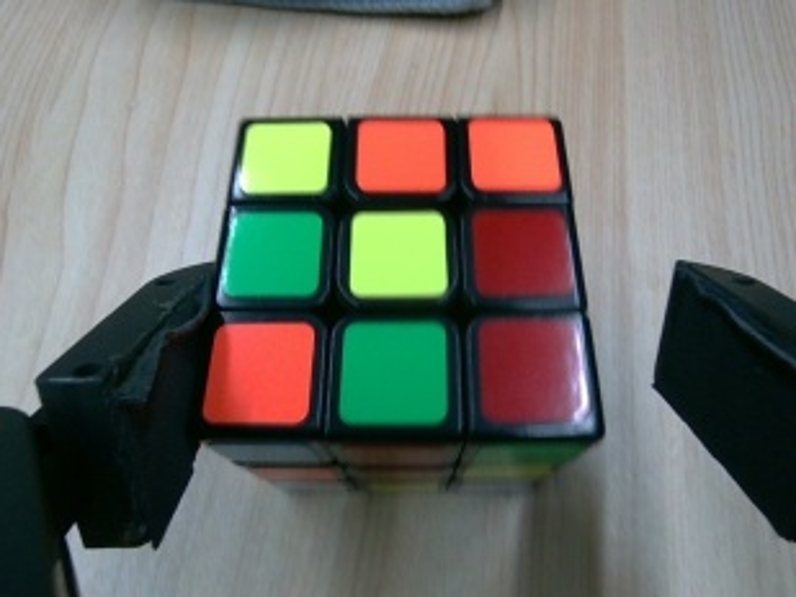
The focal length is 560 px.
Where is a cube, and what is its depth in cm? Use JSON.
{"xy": [405, 281], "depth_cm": 7.9}
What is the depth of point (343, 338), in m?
0.076
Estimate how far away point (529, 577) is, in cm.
11.6
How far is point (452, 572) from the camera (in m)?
0.117
